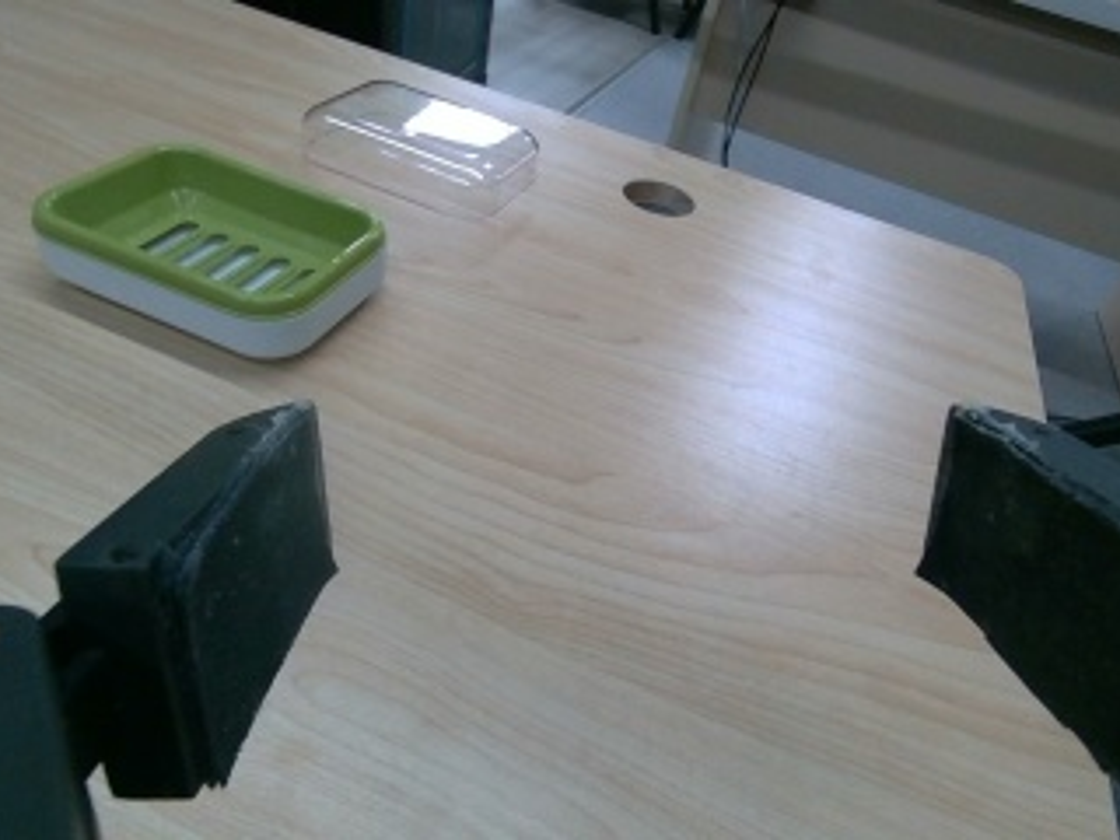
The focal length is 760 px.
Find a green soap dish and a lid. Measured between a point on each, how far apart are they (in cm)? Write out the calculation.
Green soap dish: at (229, 253), depth ≈ 35.7 cm
Lid: at (414, 145), depth ≈ 44.1 cm
Gap across the image ≈ 10.6 cm
Depth gap = 44.1 − 35.7 = 8.4 cm
Distance = √(gap across the image² + depth gap²) = √(10.6² + 8.4²) = 13.5 cm
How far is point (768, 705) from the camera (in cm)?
24.6
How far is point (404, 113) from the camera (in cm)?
46.5
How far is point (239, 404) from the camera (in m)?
0.30
